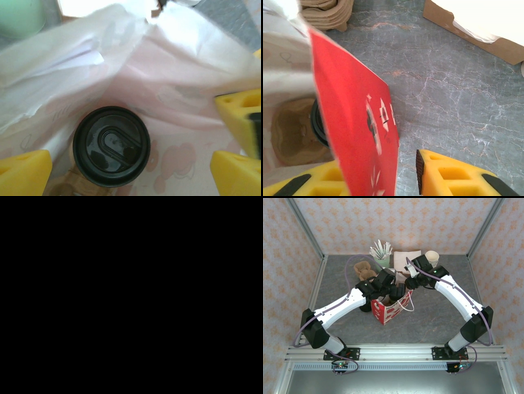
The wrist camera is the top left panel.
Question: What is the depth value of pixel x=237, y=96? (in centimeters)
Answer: Looks like 9.5 centimeters.

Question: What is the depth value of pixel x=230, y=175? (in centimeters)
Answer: Looks like 7.7 centimeters.

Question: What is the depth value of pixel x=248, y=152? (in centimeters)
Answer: Looks like 8.9 centimeters.

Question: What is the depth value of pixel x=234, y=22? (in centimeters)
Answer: Looks like 48.5 centimeters.

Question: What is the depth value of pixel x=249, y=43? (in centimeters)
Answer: Looks like 47.8 centimeters.

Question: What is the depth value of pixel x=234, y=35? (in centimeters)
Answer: Looks like 47.1 centimeters.

